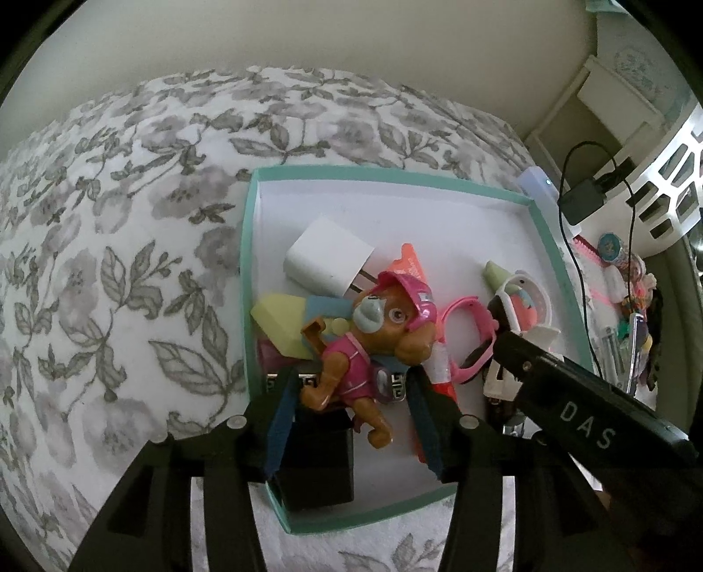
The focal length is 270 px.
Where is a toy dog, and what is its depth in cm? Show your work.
Position in the image: (394, 316)
Endpoints: (339, 401), (396, 273)
Apparent size = sqrt((396 - 339)^2 + (401 - 273)^2) = 140 px
True size: about 6.3 cm
Distance from the camera = focal length * true size / apparent size = 270 * 6.3 / 140 = 12.2 cm
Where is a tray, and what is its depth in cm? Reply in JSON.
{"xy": [457, 225], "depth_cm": 22.8}
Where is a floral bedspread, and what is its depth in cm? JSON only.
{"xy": [143, 167], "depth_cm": 18.3}
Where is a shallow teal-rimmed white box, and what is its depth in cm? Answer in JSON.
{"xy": [298, 523], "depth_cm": 11.3}
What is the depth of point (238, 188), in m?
0.195
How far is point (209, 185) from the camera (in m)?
0.191
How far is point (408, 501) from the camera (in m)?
0.125
